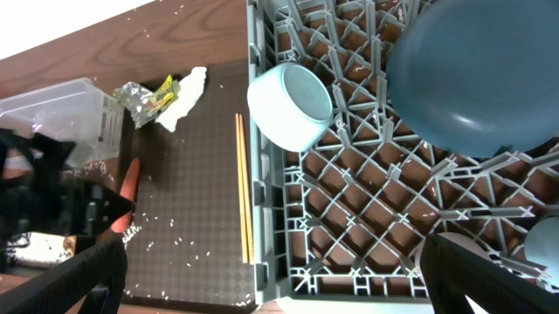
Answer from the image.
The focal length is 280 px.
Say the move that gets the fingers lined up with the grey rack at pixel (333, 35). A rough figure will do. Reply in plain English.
Shift 78 millimetres right and 60 millimetres up.

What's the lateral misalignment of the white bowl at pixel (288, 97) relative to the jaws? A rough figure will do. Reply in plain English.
From here, 12 millimetres right.

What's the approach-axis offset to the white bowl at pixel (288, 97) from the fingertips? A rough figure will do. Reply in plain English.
251 millimetres.

